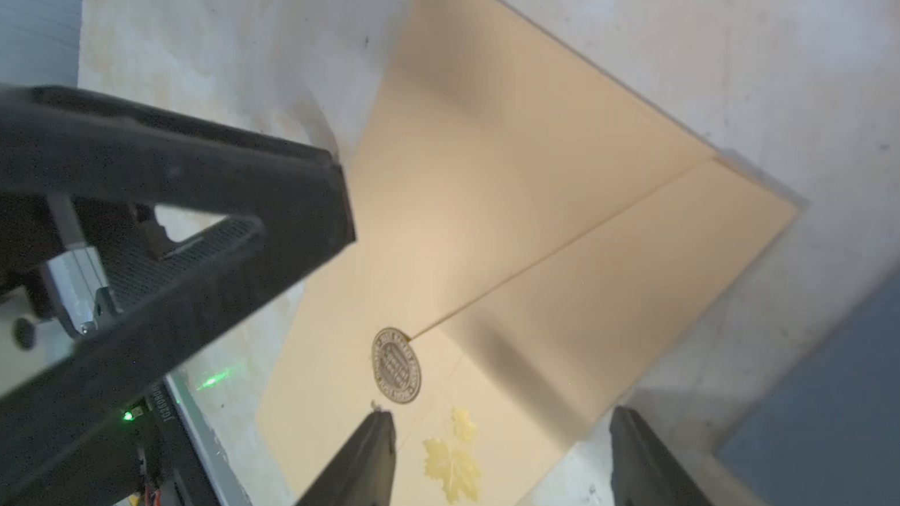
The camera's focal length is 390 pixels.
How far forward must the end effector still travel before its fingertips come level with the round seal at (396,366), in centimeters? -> 3.4 centimeters
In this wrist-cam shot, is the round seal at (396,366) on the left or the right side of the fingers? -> Left
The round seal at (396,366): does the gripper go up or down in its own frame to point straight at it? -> Down
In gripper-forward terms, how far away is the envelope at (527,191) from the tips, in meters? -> 0.029 meters
